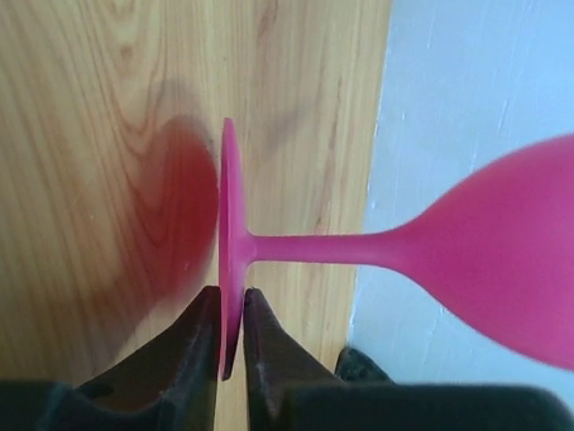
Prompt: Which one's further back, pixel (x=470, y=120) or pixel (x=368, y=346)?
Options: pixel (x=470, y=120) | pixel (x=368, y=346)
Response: pixel (x=368, y=346)

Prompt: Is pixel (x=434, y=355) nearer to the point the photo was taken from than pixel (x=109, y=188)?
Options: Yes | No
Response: No

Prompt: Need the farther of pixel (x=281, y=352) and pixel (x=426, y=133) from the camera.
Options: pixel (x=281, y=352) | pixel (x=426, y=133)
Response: pixel (x=426, y=133)

